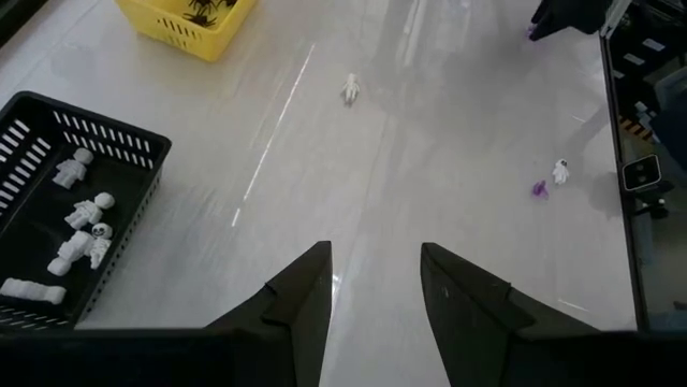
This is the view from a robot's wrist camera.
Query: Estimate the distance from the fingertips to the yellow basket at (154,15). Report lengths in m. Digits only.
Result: 0.349
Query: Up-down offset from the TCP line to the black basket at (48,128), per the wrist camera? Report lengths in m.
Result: up 0.013
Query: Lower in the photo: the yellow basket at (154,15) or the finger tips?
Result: the finger tips
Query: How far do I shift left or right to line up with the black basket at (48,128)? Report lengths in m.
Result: left 0.251
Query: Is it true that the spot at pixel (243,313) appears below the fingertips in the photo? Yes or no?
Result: yes
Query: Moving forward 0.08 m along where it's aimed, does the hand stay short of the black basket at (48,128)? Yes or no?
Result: yes
